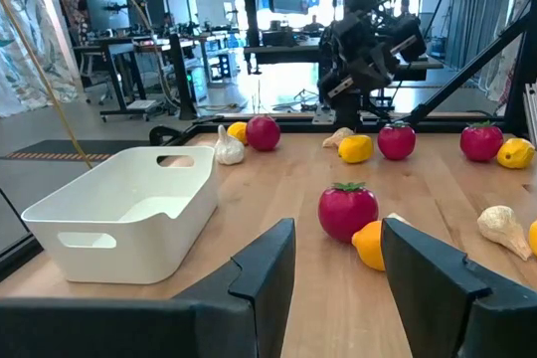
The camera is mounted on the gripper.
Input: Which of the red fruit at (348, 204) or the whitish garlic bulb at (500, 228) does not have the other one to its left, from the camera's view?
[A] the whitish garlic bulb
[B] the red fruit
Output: B
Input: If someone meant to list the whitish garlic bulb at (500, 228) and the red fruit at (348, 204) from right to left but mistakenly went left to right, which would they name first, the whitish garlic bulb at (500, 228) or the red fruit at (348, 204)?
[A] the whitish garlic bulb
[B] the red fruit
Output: B
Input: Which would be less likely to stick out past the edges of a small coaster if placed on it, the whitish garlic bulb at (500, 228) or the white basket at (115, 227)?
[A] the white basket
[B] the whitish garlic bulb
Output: B
